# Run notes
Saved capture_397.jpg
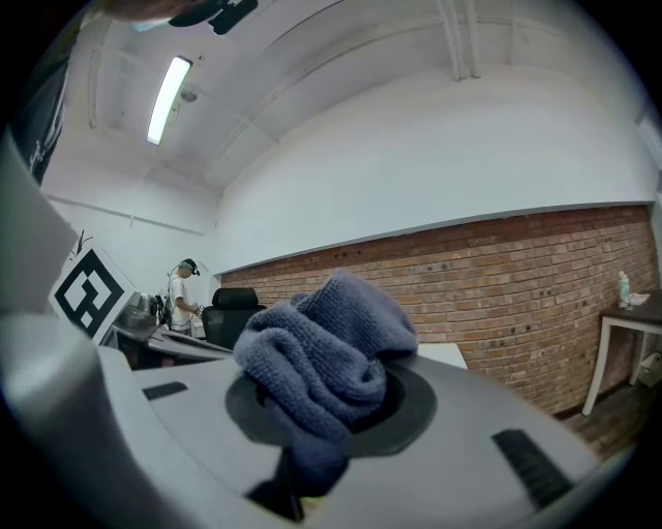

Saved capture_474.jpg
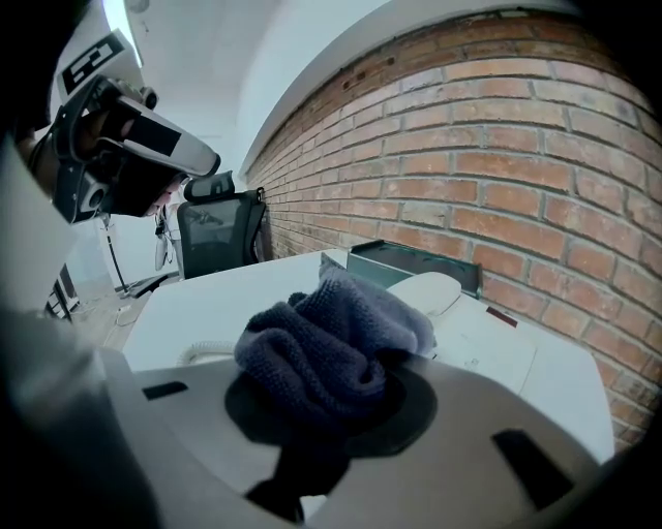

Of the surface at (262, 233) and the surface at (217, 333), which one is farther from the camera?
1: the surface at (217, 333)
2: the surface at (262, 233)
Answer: 2: the surface at (262, 233)
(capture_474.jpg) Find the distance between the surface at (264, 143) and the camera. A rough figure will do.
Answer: 3 ft.
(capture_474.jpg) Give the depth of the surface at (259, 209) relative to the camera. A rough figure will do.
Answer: 4 ft.
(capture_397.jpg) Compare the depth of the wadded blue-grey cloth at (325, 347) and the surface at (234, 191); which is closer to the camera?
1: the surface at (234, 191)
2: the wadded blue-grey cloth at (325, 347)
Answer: 2: the wadded blue-grey cloth at (325, 347)
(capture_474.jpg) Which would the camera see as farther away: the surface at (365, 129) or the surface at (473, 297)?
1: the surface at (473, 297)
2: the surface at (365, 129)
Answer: 2: the surface at (365, 129)
